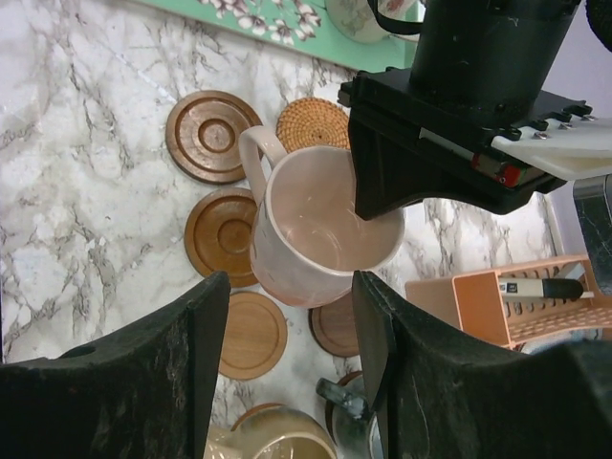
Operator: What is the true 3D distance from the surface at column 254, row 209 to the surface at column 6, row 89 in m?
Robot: 0.268
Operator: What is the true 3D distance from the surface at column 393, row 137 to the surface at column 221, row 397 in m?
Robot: 0.318
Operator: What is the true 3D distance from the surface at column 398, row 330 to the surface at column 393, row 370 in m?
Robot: 0.009
